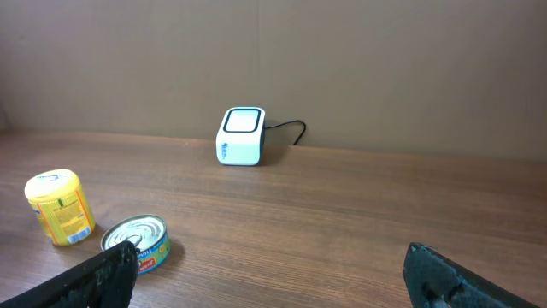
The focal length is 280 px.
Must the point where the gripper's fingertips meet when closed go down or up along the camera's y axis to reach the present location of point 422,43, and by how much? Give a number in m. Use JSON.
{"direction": "up", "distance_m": 0.240}

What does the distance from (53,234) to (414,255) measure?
0.43 metres

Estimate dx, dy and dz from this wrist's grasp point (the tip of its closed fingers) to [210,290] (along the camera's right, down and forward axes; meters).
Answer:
(-0.064, 0.112, 0.201)

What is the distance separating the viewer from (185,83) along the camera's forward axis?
2.192ft

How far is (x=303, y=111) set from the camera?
0.63m

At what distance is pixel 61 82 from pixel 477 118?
1.02 metres

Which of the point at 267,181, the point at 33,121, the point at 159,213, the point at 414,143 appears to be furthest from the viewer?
the point at 33,121

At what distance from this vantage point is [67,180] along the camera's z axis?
352mm

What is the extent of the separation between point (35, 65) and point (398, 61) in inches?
36.34

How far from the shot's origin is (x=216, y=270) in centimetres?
31.9

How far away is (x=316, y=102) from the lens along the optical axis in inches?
24.03

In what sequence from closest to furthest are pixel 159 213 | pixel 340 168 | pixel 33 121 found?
pixel 159 213
pixel 340 168
pixel 33 121

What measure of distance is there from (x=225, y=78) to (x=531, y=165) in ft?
2.10

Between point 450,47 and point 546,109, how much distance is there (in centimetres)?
21.2

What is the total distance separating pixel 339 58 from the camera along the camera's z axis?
561 millimetres

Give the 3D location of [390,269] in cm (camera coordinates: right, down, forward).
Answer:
(13.5, 13.3, 31.2)

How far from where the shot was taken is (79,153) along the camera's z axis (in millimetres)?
655

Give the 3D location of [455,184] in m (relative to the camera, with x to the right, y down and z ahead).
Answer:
(0.317, 0.054, 0.471)

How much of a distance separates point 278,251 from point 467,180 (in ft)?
1.20

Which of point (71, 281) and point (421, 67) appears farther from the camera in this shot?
point (421, 67)

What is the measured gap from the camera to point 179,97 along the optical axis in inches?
27.12

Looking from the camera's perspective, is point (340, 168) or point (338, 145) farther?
point (338, 145)

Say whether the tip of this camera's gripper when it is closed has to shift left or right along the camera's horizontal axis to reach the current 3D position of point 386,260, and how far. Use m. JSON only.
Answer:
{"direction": "right", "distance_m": 0.137}

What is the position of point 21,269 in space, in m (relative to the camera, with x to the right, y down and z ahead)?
(-0.302, 0.142, 0.334)

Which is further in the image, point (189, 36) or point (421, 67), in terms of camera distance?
point (189, 36)

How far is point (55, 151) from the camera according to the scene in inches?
26.45

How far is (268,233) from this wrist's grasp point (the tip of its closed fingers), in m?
0.29
